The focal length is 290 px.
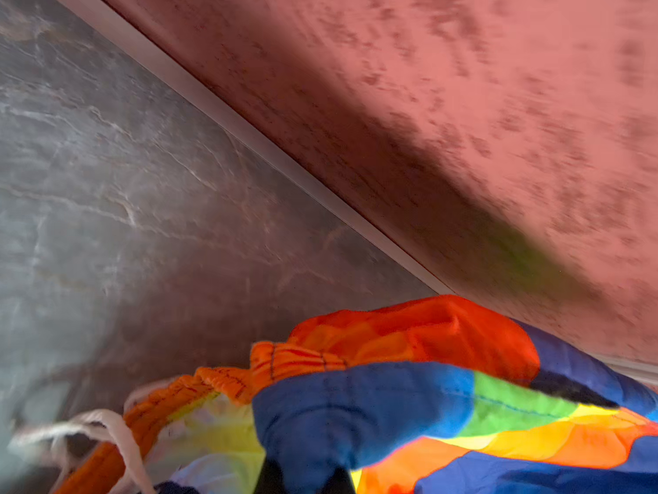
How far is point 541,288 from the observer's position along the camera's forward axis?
430mm

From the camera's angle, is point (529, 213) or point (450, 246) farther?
point (450, 246)

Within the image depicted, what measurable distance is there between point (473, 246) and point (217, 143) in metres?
0.31

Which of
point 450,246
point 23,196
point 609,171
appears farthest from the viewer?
point 450,246

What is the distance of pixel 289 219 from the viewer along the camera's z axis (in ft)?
0.94

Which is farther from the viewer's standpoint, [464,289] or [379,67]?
[464,289]

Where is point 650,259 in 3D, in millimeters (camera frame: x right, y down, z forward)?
(285, 11, 291)

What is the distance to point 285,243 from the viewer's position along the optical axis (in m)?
0.28

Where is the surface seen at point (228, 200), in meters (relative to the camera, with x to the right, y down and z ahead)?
(-0.084, -0.036, 0.239)

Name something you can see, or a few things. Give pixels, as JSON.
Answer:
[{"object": "white drawstring", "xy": [121, 439]}]

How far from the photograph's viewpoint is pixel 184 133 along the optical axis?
0.703ft

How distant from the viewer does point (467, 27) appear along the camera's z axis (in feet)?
0.50

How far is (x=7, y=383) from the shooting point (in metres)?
0.15

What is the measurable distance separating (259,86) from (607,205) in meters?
0.28

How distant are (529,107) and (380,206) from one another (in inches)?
7.11

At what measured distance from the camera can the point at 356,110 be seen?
224mm

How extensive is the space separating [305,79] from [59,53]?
15.2cm

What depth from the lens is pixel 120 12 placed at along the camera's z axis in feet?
0.62
